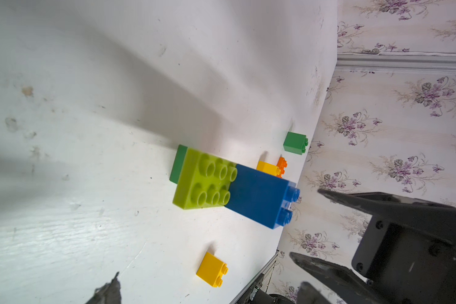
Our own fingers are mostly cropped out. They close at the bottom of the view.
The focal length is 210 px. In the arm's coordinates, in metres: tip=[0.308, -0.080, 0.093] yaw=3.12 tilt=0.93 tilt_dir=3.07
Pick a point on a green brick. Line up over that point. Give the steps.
Green brick: at (209, 174)
Where the gripper would land: (106, 216)
Error right in the image ≈ 0.036 m
Error up in the image ≈ 0.035 m
Image right, in the arm's axes = (cos(yaw), sin(yaw)) = (cos(3.12), sin(3.12)) = (-1.000, 0.022)
Image up, in the arm's axes = (-sin(yaw), cos(yaw)) = (-0.022, -1.000)
Move = error right × image right + error up × image up = 0.036 × (-1.000, 0.022) + 0.035 × (-0.022, -1.000) = (-0.037, -0.034) m
Goal = tip + move = (0.308, -0.080) + (-0.037, -0.034) = (0.271, -0.114) m
Length of the move = √((-0.037)² + (-0.034)²) = 0.050 m
Lined up before the move (within 0.02 m)? 0.050 ≥ 0.02, so no
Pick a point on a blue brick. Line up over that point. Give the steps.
Blue brick: at (264, 194)
Where the gripper would land: (106, 216)
Error right in the image ≈ 0.070 m
Error up in the image ≈ 0.014 m
Image right, in the arm's axes = (cos(yaw), sin(yaw)) = (cos(3.12), sin(3.12)) = (-1.000, 0.022)
Image up, in the arm's axes = (-sin(yaw), cos(yaw)) = (-0.022, -1.000)
Move = error right × image right + error up × image up = 0.070 × (-1.000, 0.022) + 0.014 × (-0.022, -1.000) = (-0.070, -0.012) m
Goal = tip + move = (0.308, -0.080) + (-0.070, -0.012) = (0.238, -0.092) m
Length of the move = √((-0.070)² + (-0.012)²) = 0.071 m
Lined up before the move (within 0.02 m)? 0.071 ≥ 0.02, so no
